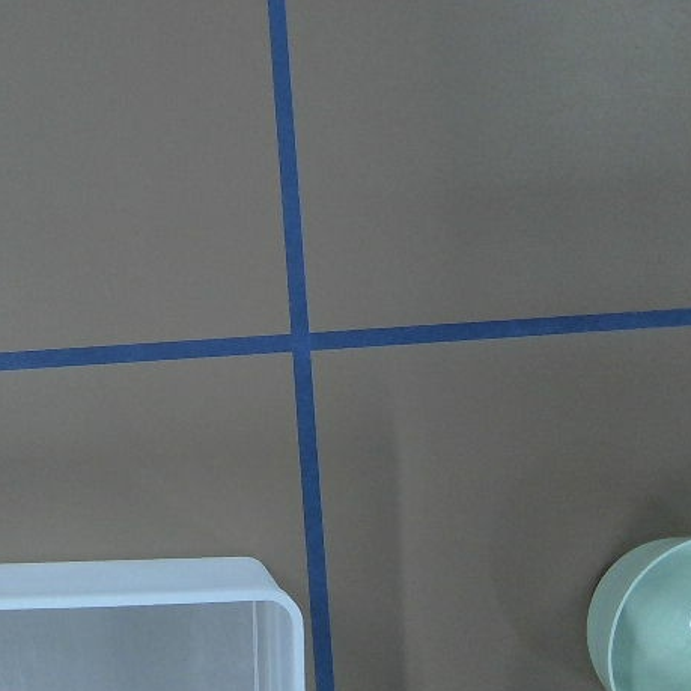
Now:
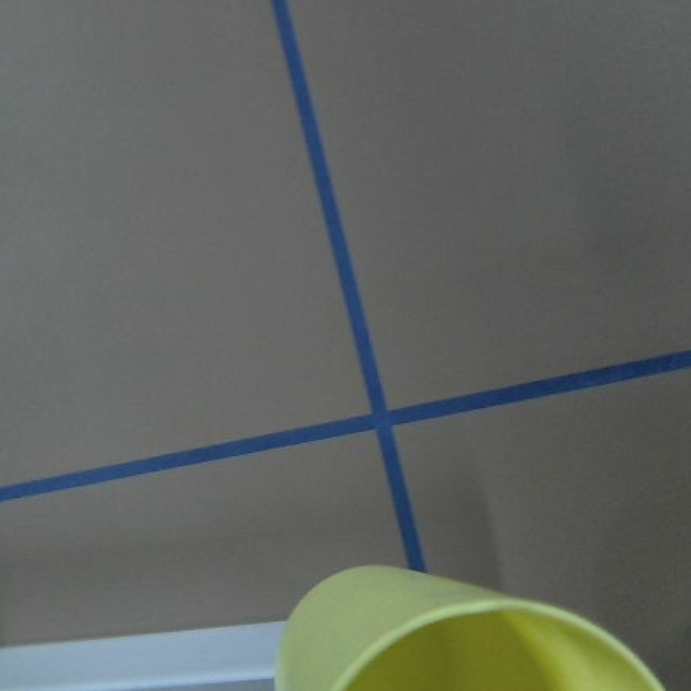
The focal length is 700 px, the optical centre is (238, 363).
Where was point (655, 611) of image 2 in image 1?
[547, 576]
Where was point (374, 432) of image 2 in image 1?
[289, 355]
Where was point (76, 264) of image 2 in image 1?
out of view
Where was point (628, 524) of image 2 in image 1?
[534, 484]
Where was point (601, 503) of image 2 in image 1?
[511, 459]
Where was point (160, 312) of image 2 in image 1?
[61, 179]
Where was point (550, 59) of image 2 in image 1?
out of view
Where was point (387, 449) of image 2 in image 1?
[301, 375]
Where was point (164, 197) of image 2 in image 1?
[88, 47]
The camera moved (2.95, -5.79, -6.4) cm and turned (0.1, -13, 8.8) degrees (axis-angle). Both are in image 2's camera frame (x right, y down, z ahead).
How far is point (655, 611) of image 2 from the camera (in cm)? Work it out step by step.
Match in image 1: (547, 576)
Lens distortion: small
With the camera's turn undone = (547, 576) rotated by (-0.1, 13, -8.8) degrees = (798, 539)
Disparity in x = 798 - 655 = 143 px
Pixels from centre = 798 - 238 = 560 px
Depth = (focal length * move right - pixels from centre * move ahead) / disparity = (700 * 2.95 - 560 * (-6.4)) / 143 = (2065 - (-3584)) / 143 = 5649 / 143 = 39.5 cm
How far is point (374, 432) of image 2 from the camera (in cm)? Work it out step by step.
Match in image 1: (289, 355)
Lens distortion: small
With the camera's turn undone = (289, 355) rotated by (-0.1, 13, -8.8) degrees = (452, 335)
Disparity in y = 335 - 432 = -97 px
Pixels from centre = 335 - 363 = -28 px
Depth = (focal length * move down - pixels from centre * move ahead) / disparity = (700 * (-5.79) - (-28) * (-6.4)) / (-97) = (-4053 - 179.2) / (-97) = -4232.2 / (-97) = 43.6 cm
